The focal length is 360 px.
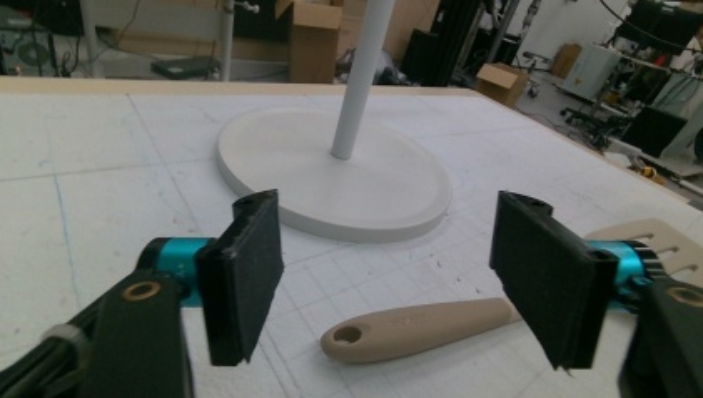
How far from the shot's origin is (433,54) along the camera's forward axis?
9.372 feet

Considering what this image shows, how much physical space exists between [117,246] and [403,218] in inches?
7.19

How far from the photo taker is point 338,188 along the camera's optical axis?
283 millimetres

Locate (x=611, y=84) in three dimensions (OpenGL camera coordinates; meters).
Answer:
(2.644, 1.162, -3.640)

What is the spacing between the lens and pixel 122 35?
2215 mm

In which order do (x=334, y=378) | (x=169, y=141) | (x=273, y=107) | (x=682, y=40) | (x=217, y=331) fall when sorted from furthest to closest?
(x=682, y=40) → (x=273, y=107) → (x=169, y=141) → (x=334, y=378) → (x=217, y=331)

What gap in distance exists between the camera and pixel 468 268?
0.850 ft

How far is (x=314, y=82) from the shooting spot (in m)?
2.298

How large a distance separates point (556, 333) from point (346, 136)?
0.257m

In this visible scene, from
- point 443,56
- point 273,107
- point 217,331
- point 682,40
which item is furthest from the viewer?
point 682,40

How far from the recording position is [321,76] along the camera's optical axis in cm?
228.3

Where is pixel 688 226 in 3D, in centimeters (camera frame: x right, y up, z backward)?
(40.1, -3.3, -42.7)

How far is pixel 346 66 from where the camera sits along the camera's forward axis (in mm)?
2612

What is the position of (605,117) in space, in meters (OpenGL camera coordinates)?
(2.537, 0.810, -3.586)

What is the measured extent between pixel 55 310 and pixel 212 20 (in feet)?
6.634

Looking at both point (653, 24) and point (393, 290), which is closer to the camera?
point (393, 290)

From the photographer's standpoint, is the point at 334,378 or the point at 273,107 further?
the point at 273,107

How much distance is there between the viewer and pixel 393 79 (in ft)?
8.089

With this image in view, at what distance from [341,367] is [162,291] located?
12.7cm

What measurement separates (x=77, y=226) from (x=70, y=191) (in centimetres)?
3.5

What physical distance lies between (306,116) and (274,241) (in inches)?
12.04

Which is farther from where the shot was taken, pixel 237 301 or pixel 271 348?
pixel 271 348

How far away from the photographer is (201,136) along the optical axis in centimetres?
32.0
